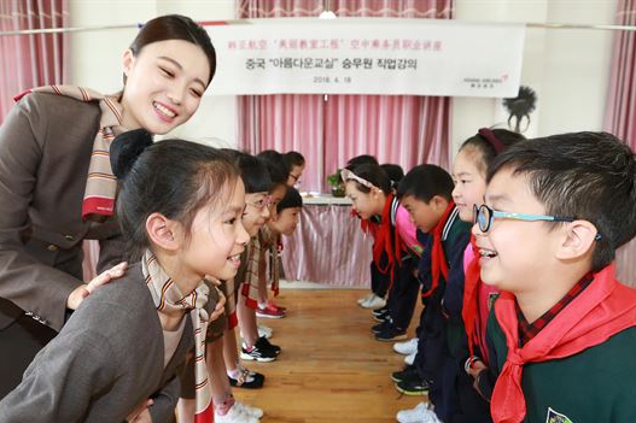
Q1. How far does the camera sit from the point at column 4, row 241? Reply in plain English.
A1. Relative to the camera, the point at column 4, row 241 sits at a depth of 41.9 in.

Q2. How far does the camera sit from the striped scarf near column 199, row 324? Reply in plain English.
A2. Relative to the camera, the striped scarf near column 199, row 324 sits at a depth of 44.9 in.

Q3. How far does the camera sit from the glasses near column 491, row 215? Reply in plain English.
A3. Relative to the camera, the glasses near column 491, row 215 sits at a depth of 38.5 in.

Q4. How far does the camera sit from the point at column 146, row 413? Reply in plain English.
A4. Relative to the camera, the point at column 146, row 413 sits at a depth of 40.8 in.

Q5. How far does the camera sit from the point at column 29, row 228? Reply in plain English.
A5. Relative to the camera, the point at column 29, row 228 sits at a depth of 43.9 in.

Q6. How far does the camera sit from the point at column 109, row 256? Reply in plain English.
A6. Relative to the camera, the point at column 109, row 256 sits at a depth of 48.8 in.

Q7. Let me check the distance from the glasses near column 491, row 215 to the striped scarf near column 199, row 324. Reply in plain English.
A7. As the crow flies, the glasses near column 491, row 215 to the striped scarf near column 199, row 324 is 20.1 in.

